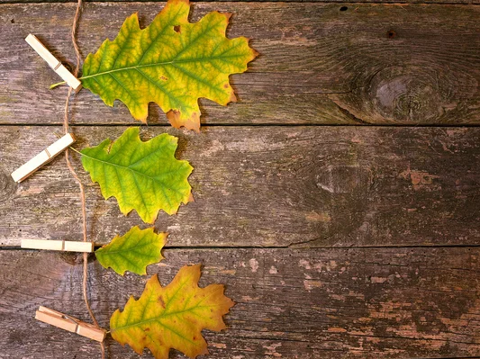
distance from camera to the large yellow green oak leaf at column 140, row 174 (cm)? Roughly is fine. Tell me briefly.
That's 67 cm.
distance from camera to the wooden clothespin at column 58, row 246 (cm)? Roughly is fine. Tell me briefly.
That's 68 cm.
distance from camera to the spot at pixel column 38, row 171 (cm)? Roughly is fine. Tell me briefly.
That's 69 cm.
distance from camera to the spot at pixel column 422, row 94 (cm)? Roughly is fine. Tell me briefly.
That's 69 cm.
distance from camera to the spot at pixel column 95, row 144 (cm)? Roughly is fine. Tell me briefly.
That's 69 cm.
